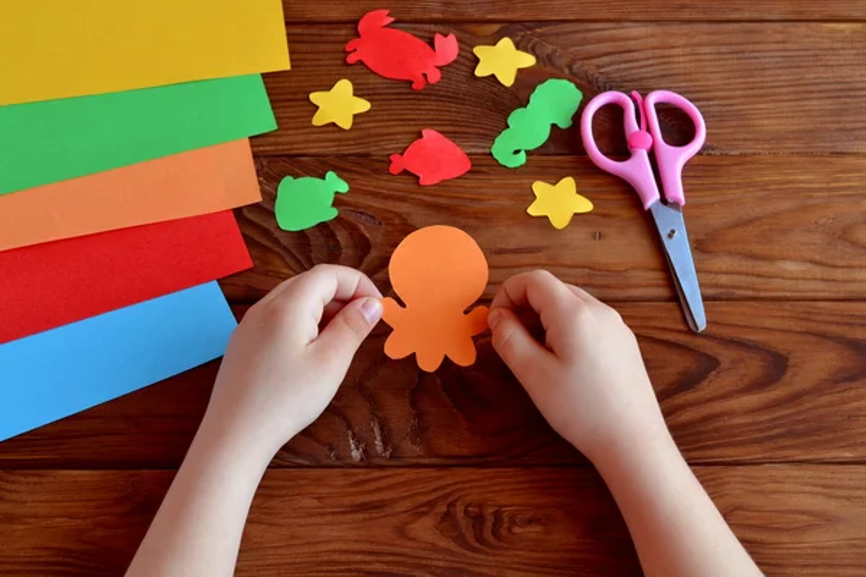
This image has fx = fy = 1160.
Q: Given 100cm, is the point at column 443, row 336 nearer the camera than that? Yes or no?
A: yes
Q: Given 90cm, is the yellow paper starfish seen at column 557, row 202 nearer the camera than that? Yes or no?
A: yes
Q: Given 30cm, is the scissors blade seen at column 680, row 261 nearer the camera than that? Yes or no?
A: no
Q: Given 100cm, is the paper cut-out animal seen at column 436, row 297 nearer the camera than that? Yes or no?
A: yes
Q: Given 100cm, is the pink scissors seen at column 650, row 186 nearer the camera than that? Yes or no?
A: yes
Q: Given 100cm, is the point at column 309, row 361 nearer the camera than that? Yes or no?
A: yes
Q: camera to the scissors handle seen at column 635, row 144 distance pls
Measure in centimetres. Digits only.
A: 61.9
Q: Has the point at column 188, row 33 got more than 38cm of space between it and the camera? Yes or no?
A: yes
